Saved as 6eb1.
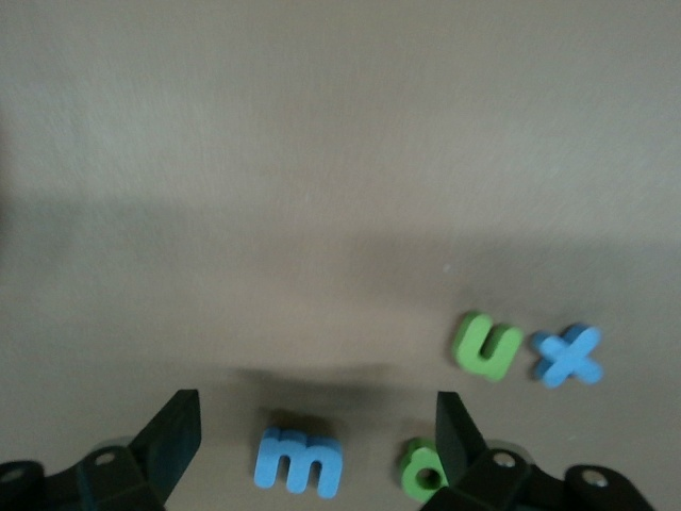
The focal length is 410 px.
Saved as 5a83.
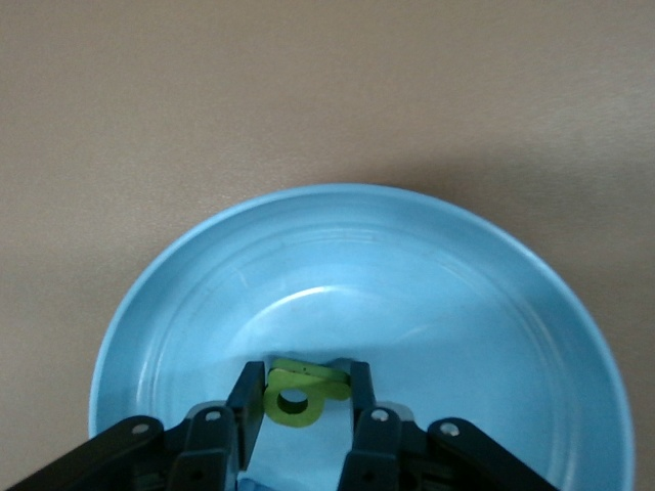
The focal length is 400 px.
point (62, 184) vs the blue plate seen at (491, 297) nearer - The blue plate seen at (491, 297).
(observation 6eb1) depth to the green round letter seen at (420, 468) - 17.5 cm.
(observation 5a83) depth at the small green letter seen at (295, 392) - 15.4 cm.
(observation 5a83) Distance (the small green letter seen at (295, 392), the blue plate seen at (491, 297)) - 8.4 cm.
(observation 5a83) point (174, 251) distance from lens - 14.3 cm.
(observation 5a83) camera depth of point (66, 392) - 18.5 cm.
